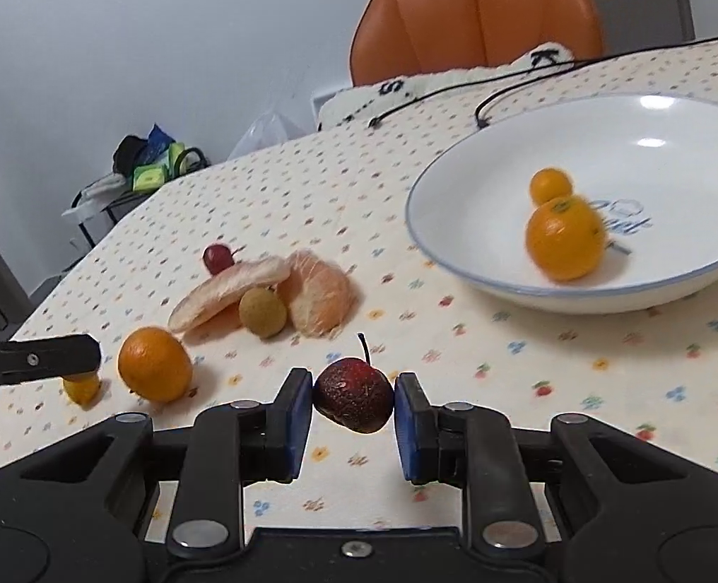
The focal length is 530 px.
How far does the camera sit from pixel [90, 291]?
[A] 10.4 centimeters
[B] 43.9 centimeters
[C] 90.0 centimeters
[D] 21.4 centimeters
[B]
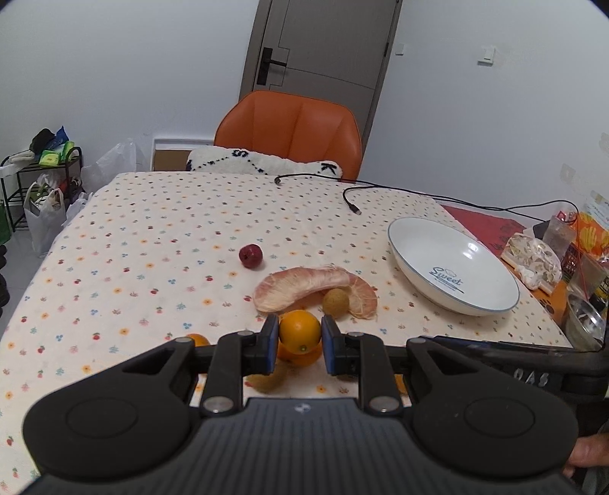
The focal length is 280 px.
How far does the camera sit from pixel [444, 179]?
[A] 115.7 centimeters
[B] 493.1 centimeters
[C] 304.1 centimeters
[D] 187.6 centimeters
[A]
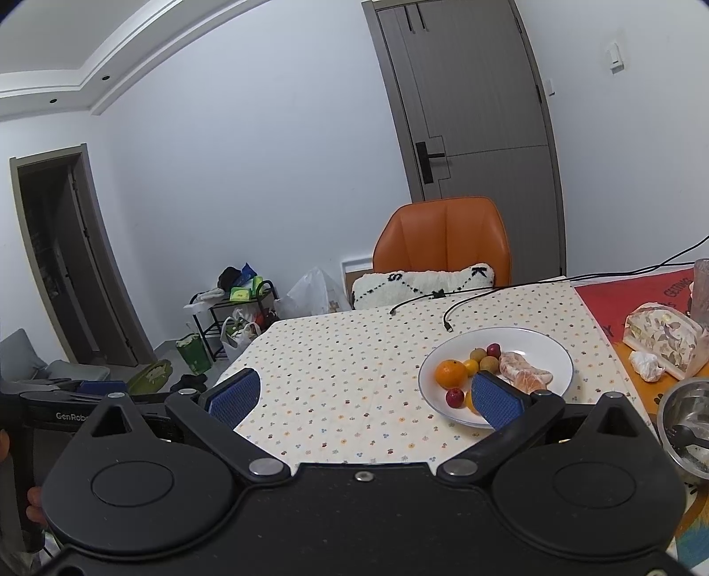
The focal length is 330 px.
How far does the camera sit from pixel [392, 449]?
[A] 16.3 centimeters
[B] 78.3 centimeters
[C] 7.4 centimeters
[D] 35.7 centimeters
[D]
